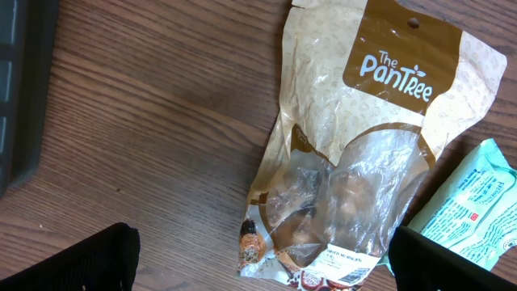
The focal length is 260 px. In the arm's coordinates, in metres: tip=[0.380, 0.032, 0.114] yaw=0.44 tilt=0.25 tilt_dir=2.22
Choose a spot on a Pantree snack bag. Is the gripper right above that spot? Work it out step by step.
Pantree snack bag: pixel (390, 83)
Going straight down, the gripper lands at: (265, 157)
Offset right in the image ≈ 0.076 m
Offset up in the image ≈ 0.057 m
Image right, in the arm's axes = (cos(yaw), sin(yaw)) = (cos(0.44), sin(0.44)) = (0.905, 0.426)
Image up, in the arm's axes = (-sin(yaw), cos(yaw)) = (-0.426, 0.905)
Move = offset right × image right + offset up × image up = 0.076 × (0.905, 0.426) + 0.057 × (-0.426, 0.905) = (0.044, 0.084) m
Target = tip + move = (0.380, 0.032) + (0.044, 0.084) = (0.424, 0.116) m
Distance to move = √(0.044² + 0.084²) = 0.095 m
Lined up (within 0.02 m)? 0.095 ≥ 0.02, so no
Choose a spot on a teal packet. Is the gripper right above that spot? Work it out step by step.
Teal packet: pixel (465, 219)
Going straight down, the gripper lands at: (265, 157)
Offset right in the image ≈ 0.145 m
Offset up in the image ≈ -0.036 m
Image right, in the arm's axes = (cos(yaw), sin(yaw)) = (cos(0.44), sin(0.44)) = (0.905, 0.426)
Image up, in the arm's axes = (-sin(yaw), cos(yaw)) = (-0.426, 0.905)
Move = offset right × image right + offset up × image up = 0.145 × (0.905, 0.426) + (-0.036) × (-0.426, 0.905) = (0.147, 0.029) m
Target = tip + move = (0.380, 0.032) + (0.147, 0.029) = (0.527, 0.061) m
Distance to move = √(0.147² + 0.029²) = 0.150 m
Lined up (within 0.02 m)? 0.150 ≥ 0.02, so no
